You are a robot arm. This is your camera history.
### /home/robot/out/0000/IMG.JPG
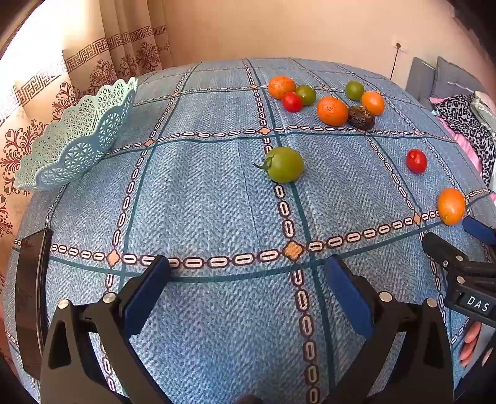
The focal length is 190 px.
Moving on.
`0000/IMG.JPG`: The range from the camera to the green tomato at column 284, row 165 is 13.3 centimeters.
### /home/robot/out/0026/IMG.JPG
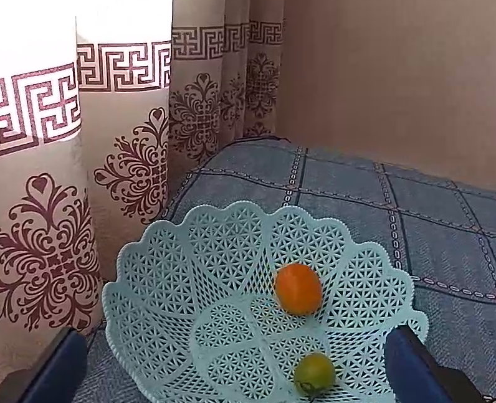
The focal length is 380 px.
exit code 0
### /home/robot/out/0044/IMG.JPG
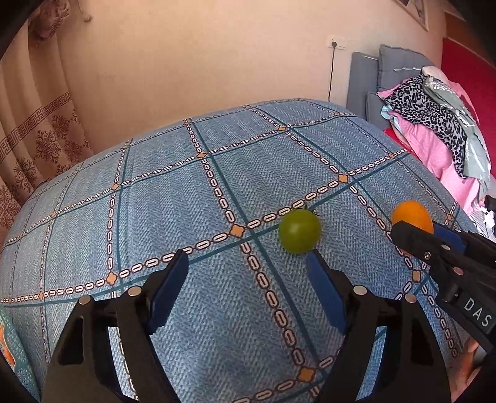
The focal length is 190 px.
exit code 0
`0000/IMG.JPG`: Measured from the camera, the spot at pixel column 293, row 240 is 12.0 centimeters away.
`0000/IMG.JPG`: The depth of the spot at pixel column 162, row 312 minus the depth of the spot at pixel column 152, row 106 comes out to -14.7 centimeters.
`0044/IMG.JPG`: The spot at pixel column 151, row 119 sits 80.5 centimeters from the camera.
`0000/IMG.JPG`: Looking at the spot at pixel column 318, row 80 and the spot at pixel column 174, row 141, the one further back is the spot at pixel column 318, row 80.
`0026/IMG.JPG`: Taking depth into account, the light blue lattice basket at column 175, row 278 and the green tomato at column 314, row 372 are 13.0 centimeters apart.
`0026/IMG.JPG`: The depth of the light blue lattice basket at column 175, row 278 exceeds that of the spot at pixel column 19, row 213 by 6.6 centimeters.
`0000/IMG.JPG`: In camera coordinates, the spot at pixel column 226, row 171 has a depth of 15.7 centimeters.
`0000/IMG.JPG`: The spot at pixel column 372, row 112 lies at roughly 21.6 centimeters from the camera.
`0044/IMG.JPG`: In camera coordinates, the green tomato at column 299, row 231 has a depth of 12.9 centimeters.
